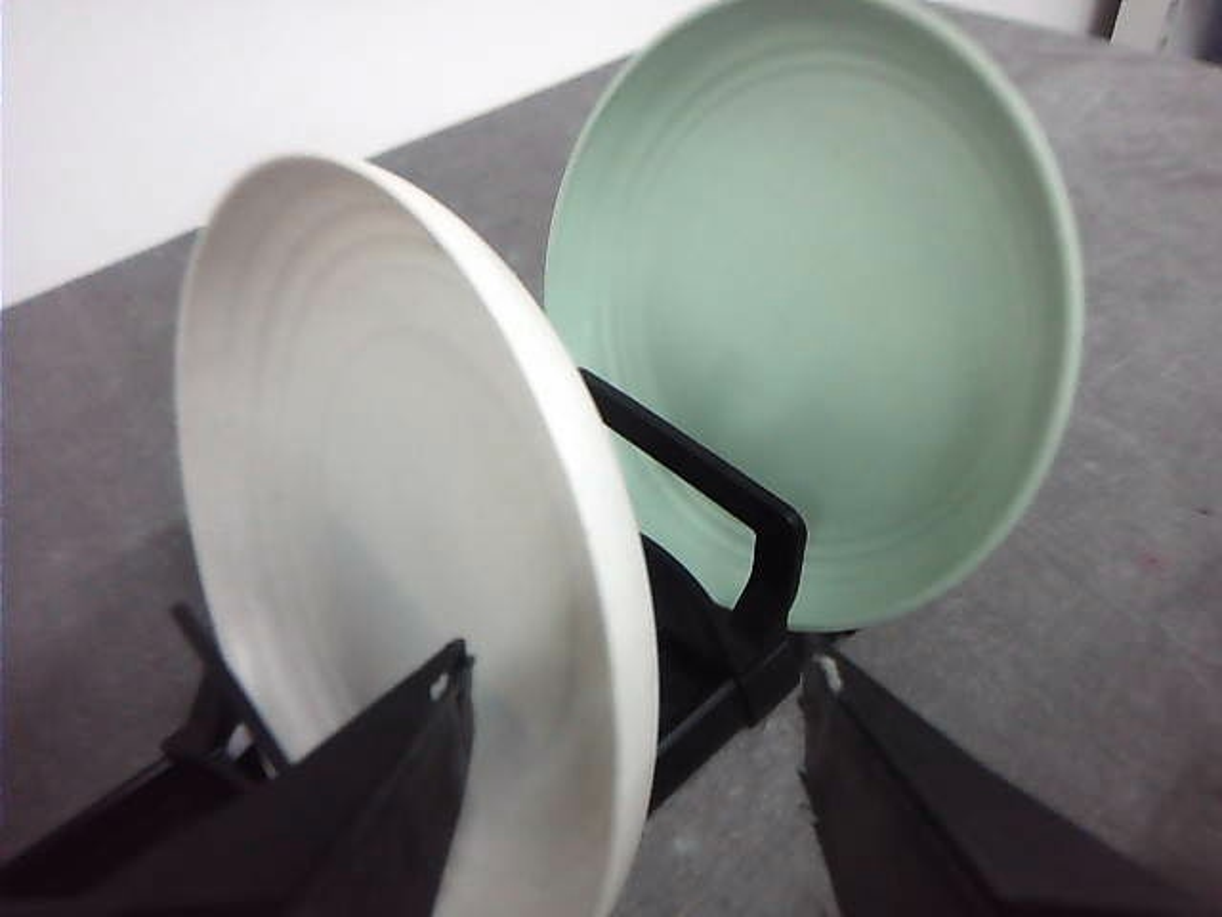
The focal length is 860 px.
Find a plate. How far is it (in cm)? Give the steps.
Location: (812, 247)
Edge pixels: (652, 46), (1023, 507)
Span in pixels = √((1023 - 652)² + (507 - 46)²) = 592 px
Physical span ≈ 18.8 cm
Depth = focal length × physical span / span in pixels = 860 × 18.8 / 592 = 27.3 cm
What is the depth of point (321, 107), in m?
0.578
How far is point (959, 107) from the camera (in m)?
0.239
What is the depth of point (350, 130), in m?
0.600
